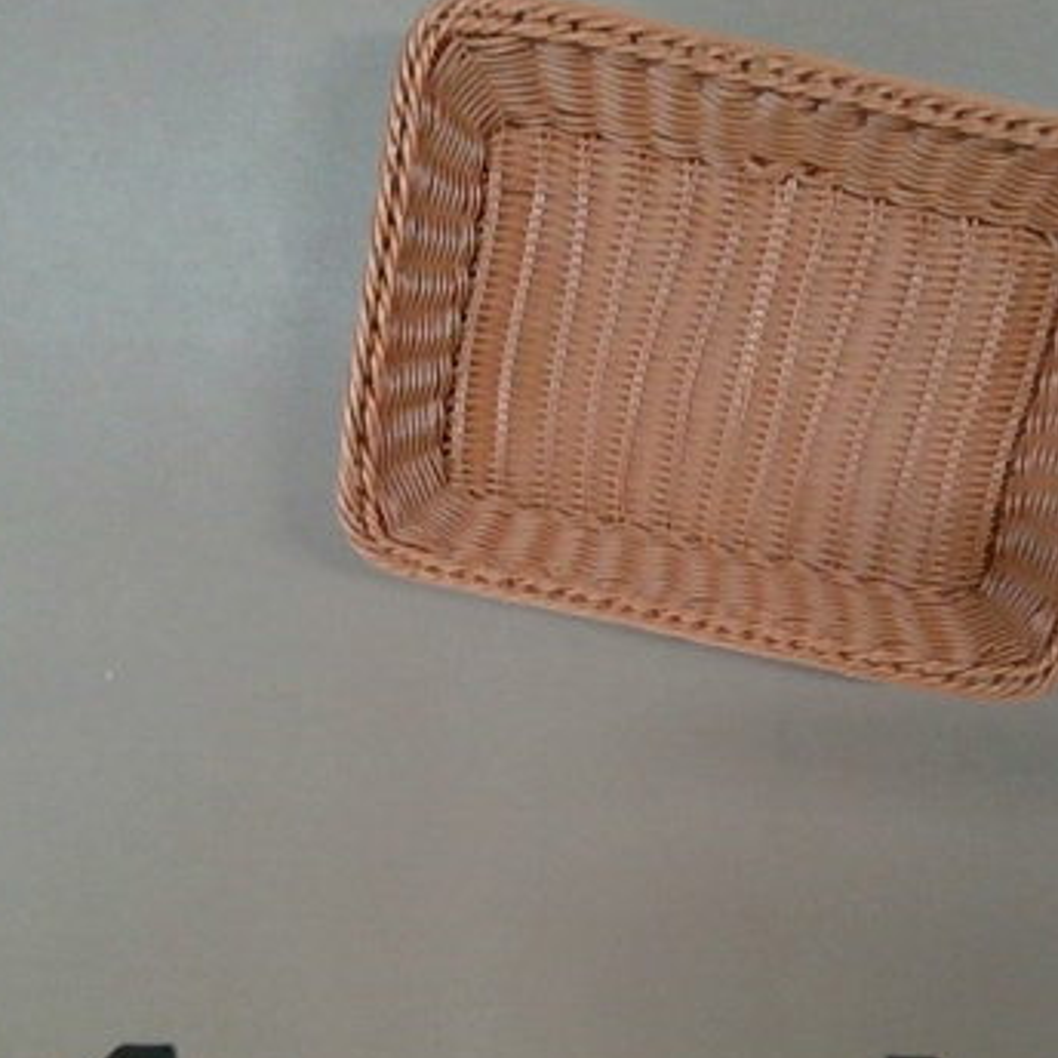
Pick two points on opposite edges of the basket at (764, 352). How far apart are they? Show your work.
True size ≈ 24.6 cm
Edges: (694, 637), (822, 63)
Size in pixels = √((822 − 694)² + (637 − 63)²) = 588 px
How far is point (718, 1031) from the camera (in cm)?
65.8
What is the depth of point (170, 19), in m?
0.54
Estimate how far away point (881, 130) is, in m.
0.50
